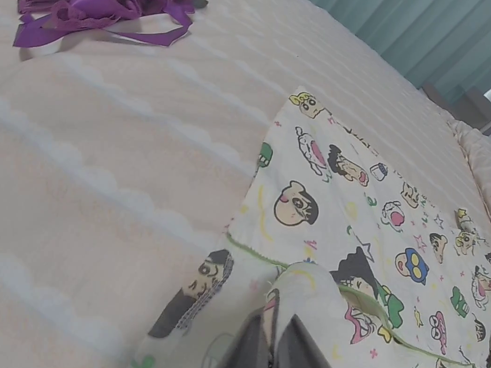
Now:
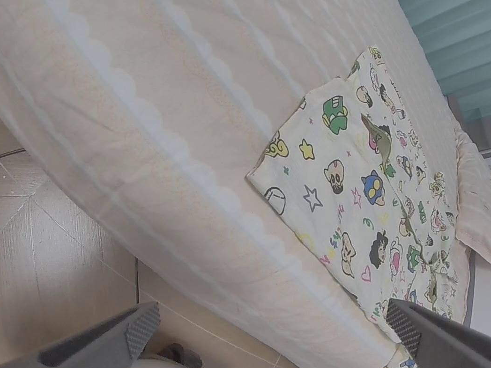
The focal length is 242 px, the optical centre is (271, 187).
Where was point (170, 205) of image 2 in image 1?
out of view
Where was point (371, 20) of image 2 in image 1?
[291, 50]
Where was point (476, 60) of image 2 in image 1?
[435, 37]
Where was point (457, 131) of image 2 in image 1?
[451, 124]
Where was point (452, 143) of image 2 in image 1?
[453, 142]
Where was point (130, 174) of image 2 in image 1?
out of view
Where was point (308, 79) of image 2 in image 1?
[128, 283]
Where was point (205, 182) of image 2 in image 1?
out of view
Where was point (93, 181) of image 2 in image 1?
out of view
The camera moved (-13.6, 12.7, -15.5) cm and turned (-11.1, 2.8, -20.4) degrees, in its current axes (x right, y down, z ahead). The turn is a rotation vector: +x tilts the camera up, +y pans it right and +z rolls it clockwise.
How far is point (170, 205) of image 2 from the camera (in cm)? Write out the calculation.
Same point in image 1: out of view, so can't triangulate
Depth: about 17.0 cm
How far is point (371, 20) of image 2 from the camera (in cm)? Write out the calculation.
Same point in image 1: (291, 50)
Lens distortion: too large to triangulate
Depth: about 50.7 cm
